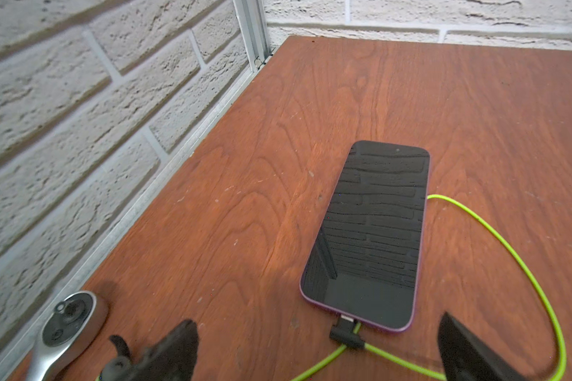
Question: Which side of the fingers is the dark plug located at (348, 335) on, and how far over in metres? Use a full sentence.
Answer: To line the gripper up with the dark plug located at (348, 335), it needs to move 0.016 m right.

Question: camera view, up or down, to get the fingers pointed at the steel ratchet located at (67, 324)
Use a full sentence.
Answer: As shown by the wrist cam, the gripper reaches the steel ratchet located at (67, 324) in aim by moving down.

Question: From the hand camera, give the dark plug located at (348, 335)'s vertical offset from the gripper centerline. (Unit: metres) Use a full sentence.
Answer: According to the wrist camera, the dark plug located at (348, 335) sits relative to the claw's center line at 0.046 m down.

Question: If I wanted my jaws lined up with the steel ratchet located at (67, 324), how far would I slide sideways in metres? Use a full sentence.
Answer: The side offset from the fingertips to the steel ratchet located at (67, 324) works out to 0.154 m left.

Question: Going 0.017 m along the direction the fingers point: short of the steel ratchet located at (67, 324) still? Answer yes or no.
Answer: Yes

